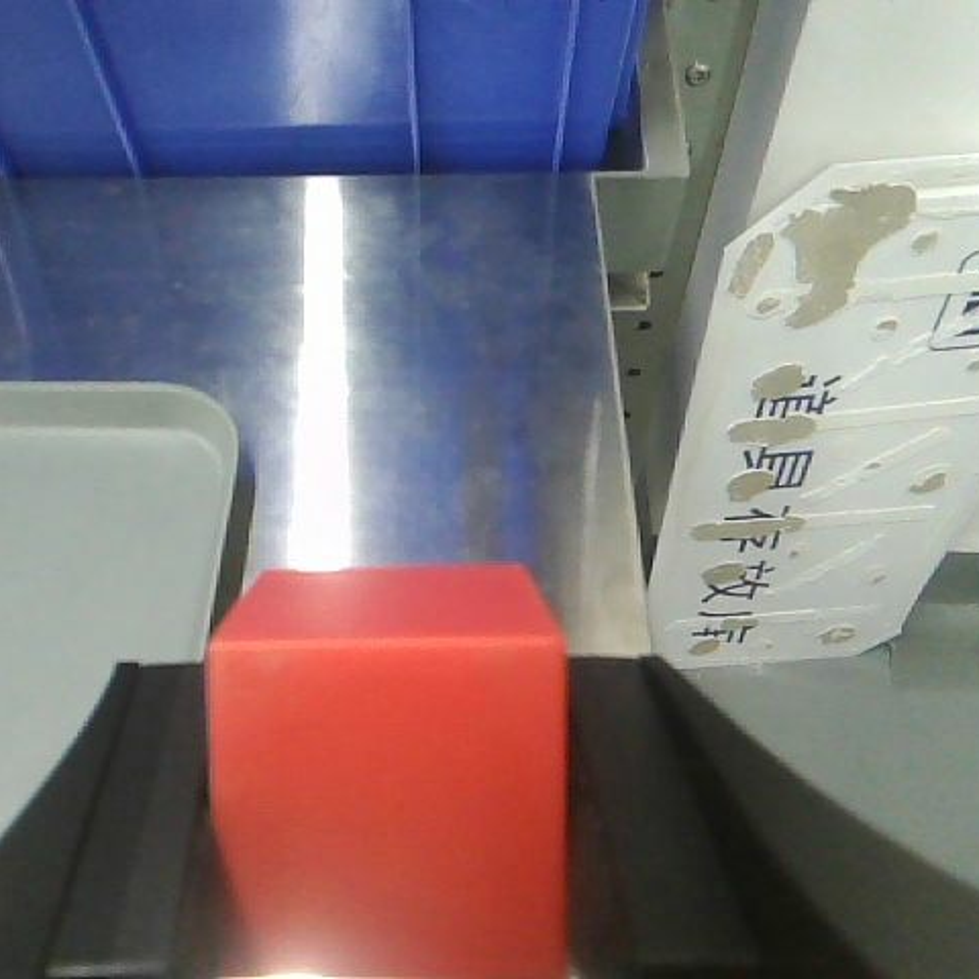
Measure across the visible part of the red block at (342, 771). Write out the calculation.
Physical span ≈ 3.3 cm
Edge pixels: (211, 771), (565, 771)
Span in pixels = 565 - 211 = 354 px
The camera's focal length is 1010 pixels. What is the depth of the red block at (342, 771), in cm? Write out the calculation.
Depth = focal length · physical span / span in pixels = 1010 · 3.3 / 354 = 9.4 cm
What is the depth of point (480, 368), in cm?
39.4
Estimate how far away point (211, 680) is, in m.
0.092
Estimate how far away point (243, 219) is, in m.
0.459
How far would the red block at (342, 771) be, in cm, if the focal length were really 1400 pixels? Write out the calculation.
Depth = focal length · physical span / span in pixels = 1400 · 3.3 / 354 = 13.1 cm
